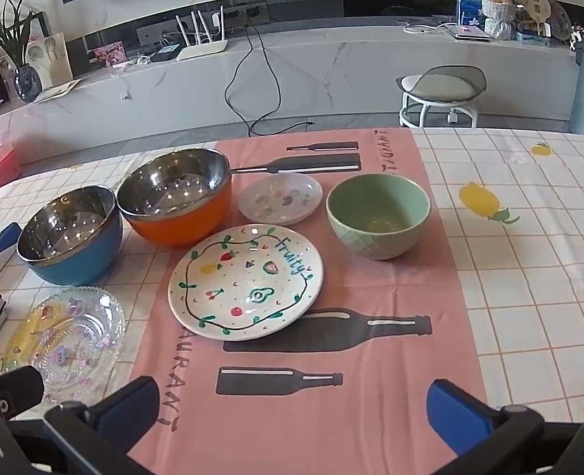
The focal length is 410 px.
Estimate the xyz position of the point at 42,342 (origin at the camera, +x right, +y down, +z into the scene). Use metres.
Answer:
(-0.254, 0.100, 0.358)

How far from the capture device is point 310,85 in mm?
1468

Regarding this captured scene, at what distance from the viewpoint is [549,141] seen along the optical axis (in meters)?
0.531

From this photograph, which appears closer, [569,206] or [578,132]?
[569,206]

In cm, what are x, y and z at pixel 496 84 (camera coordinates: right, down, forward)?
(76.5, -59.7, 136.4)

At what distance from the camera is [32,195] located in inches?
23.76

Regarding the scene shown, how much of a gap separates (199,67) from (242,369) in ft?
4.558

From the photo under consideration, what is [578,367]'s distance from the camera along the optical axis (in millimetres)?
266

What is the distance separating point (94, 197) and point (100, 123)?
1376 millimetres

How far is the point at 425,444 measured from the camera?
246 millimetres

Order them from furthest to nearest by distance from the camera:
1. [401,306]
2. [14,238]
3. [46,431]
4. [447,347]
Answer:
[14,238] → [401,306] → [447,347] → [46,431]

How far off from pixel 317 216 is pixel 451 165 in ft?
0.629

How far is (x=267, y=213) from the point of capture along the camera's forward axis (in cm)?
45.7

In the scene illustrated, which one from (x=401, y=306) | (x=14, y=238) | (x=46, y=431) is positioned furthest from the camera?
(x=14, y=238)

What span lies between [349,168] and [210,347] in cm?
28.5

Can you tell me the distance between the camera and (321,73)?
4.705 feet

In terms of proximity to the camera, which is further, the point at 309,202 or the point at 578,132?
the point at 578,132

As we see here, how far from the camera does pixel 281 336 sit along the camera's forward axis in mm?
332

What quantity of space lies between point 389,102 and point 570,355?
1.351 meters

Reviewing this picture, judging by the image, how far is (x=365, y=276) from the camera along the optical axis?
0.371m

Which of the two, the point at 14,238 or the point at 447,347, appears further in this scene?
the point at 14,238

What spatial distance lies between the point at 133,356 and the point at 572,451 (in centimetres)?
34.2

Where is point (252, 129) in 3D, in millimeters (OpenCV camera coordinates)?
(-147, -411, 1532)
